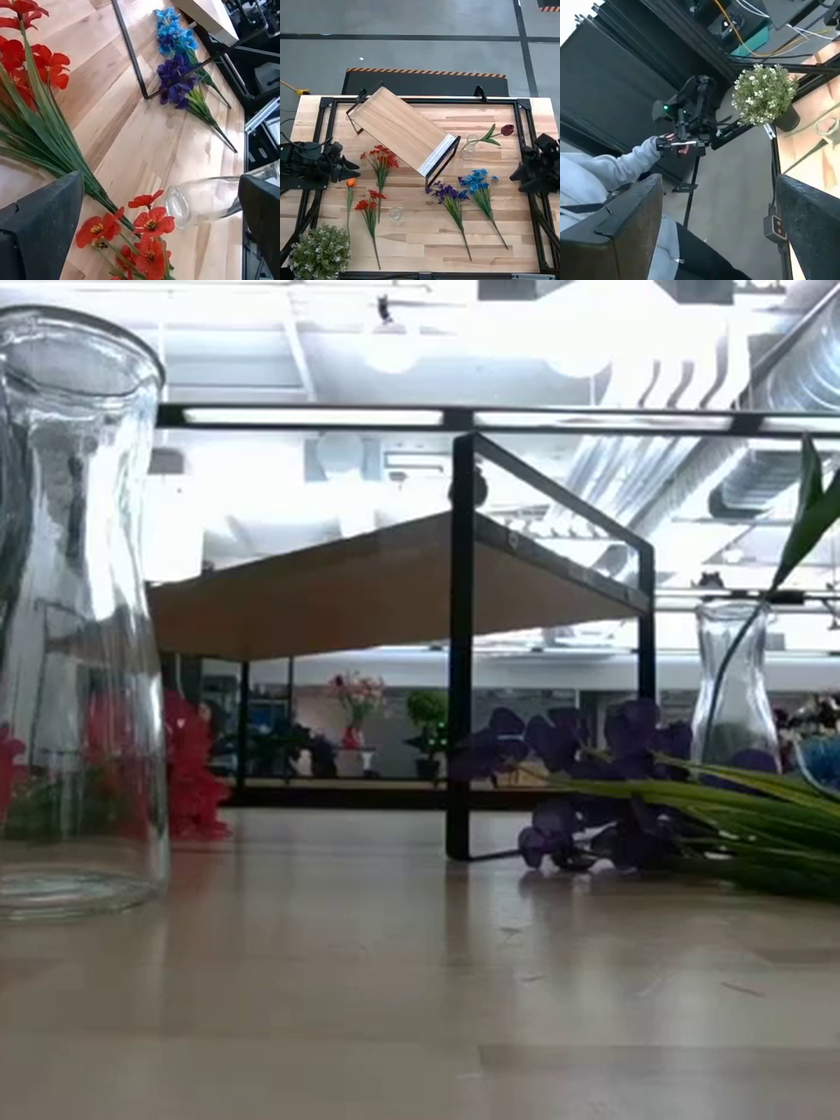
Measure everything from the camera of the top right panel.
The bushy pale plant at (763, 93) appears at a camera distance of 64.4cm.
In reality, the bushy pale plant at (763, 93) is 16.4cm wide.
